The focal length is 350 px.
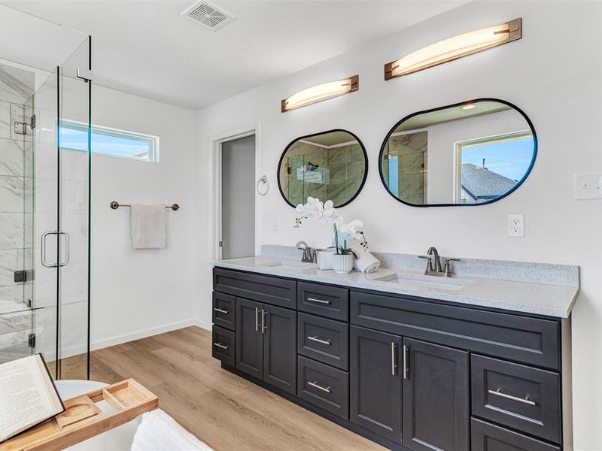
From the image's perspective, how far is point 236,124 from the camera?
360 centimetres

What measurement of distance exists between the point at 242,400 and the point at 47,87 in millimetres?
2482

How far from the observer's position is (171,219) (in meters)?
3.93

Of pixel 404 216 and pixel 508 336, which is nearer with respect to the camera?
pixel 508 336

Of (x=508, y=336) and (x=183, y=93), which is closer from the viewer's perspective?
(x=508, y=336)

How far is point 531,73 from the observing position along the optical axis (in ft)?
5.99

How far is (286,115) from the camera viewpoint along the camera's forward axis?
312 centimetres

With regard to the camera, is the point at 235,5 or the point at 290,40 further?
the point at 290,40

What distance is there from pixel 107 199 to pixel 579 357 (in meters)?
3.82

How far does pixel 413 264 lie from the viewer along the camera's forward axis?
228cm

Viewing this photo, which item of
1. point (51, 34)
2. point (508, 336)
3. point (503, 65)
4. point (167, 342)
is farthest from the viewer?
point (167, 342)

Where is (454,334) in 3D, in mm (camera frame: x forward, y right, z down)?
(1573, 705, 500)

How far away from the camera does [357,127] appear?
2.61 m

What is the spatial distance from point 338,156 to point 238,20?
116 centimetres

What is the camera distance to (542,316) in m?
1.34

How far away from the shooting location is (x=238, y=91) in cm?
349

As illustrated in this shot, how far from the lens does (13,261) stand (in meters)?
2.35

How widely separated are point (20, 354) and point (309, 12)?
2.93m

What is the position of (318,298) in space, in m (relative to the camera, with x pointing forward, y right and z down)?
(2.14, 0.11, 0.45)

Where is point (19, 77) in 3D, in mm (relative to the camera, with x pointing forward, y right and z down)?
(2399, -1919, -1016)

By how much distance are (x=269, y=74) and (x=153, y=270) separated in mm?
2367

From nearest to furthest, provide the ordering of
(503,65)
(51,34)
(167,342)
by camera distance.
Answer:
(503,65) → (51,34) → (167,342)

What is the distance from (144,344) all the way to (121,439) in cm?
259
